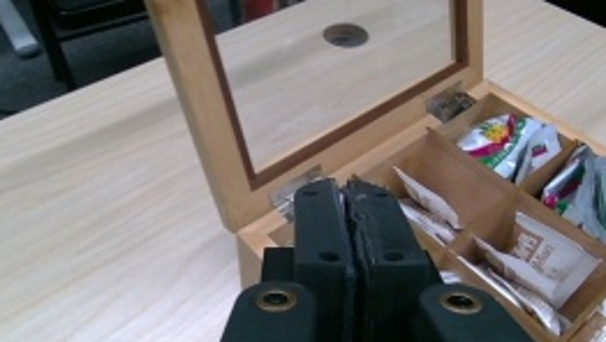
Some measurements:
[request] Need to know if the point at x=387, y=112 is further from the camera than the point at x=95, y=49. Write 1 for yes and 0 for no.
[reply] 0
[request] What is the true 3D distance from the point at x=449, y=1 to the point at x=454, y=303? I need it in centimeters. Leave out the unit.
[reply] 31.2
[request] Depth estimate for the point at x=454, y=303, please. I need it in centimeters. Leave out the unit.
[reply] 7.5
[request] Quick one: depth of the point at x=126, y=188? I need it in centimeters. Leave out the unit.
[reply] 39.6
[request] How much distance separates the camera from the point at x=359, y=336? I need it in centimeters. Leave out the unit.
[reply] 8.4
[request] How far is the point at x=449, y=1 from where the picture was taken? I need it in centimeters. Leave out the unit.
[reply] 34.6
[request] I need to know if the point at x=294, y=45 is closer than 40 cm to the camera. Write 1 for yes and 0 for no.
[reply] 1
